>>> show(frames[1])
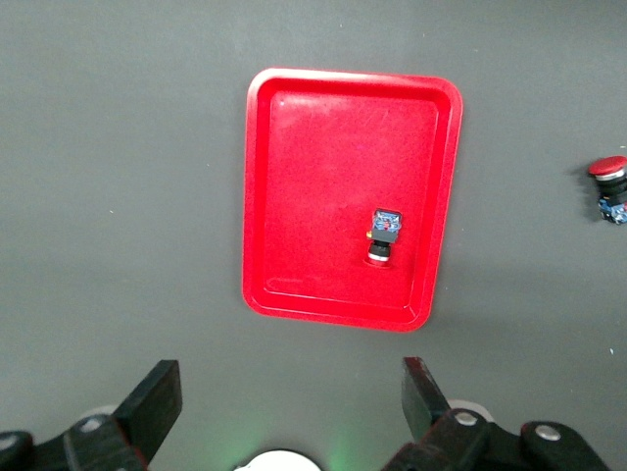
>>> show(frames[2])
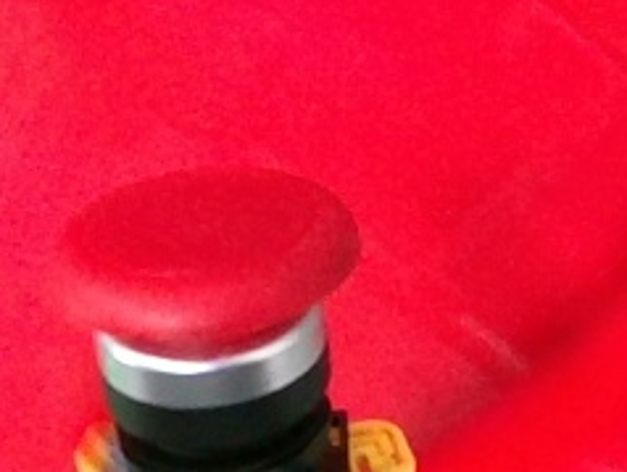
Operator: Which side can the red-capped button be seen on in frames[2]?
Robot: Left.
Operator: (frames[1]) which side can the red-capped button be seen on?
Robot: Right.
